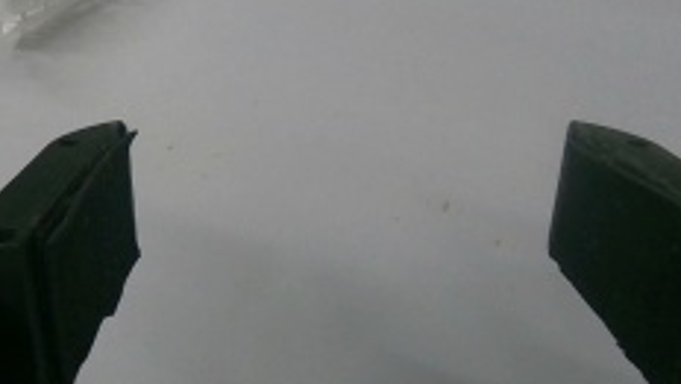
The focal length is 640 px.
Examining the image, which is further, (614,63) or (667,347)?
(614,63)

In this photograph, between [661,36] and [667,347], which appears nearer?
[667,347]

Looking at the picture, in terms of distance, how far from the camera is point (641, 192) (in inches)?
3.20

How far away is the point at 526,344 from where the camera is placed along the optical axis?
129 millimetres

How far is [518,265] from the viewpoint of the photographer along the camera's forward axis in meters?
0.140

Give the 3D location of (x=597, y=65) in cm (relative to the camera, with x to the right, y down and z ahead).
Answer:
(7.0, -3.5, 17.8)

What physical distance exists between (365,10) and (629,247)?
135mm

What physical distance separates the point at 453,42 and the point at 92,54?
11.2 cm

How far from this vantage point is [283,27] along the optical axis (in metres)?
0.197

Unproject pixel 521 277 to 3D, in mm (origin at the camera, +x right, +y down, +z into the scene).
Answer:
(38, 18, 139)

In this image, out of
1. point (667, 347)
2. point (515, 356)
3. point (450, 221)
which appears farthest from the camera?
point (450, 221)

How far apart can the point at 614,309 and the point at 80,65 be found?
0.167m

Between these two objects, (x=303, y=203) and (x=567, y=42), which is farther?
(x=567, y=42)

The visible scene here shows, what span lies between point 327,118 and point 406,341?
0.216 feet

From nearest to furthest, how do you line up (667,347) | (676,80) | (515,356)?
(667,347) < (515,356) < (676,80)

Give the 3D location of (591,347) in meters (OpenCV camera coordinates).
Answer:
(0.048, 0.030, 0.129)

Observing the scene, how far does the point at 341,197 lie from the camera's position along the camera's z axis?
154 millimetres

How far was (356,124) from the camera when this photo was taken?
0.554 feet

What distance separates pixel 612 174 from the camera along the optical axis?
86 millimetres

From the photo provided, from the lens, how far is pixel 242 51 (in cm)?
19.1

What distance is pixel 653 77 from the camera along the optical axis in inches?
6.81

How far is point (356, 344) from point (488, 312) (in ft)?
0.091

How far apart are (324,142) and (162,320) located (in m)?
0.060
